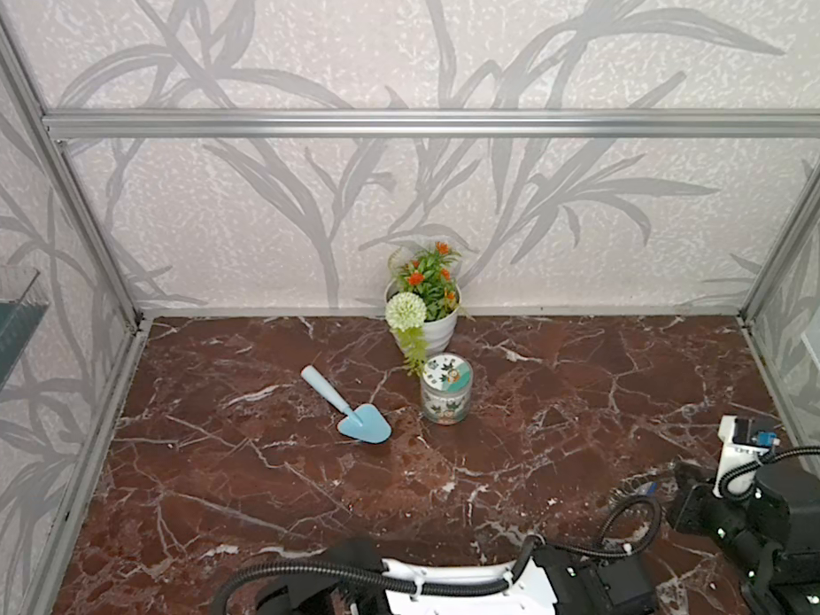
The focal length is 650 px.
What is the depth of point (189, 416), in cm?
109.7
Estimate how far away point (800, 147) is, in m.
1.027
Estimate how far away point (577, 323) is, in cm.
123.6
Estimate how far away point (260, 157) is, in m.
1.036
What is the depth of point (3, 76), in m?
0.890
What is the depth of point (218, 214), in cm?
111.8
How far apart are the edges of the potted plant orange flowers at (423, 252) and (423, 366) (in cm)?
19.0
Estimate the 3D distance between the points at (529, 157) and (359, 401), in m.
0.485
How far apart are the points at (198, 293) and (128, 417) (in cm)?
28.5
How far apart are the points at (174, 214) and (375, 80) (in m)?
0.422
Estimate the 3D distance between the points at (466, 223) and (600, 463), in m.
0.465
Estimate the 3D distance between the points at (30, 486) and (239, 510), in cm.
31.0
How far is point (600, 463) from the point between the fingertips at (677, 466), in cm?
22.2
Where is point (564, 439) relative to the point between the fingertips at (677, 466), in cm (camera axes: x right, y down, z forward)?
-8.5, -0.9, 24.8
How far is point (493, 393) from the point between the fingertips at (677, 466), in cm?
37.2
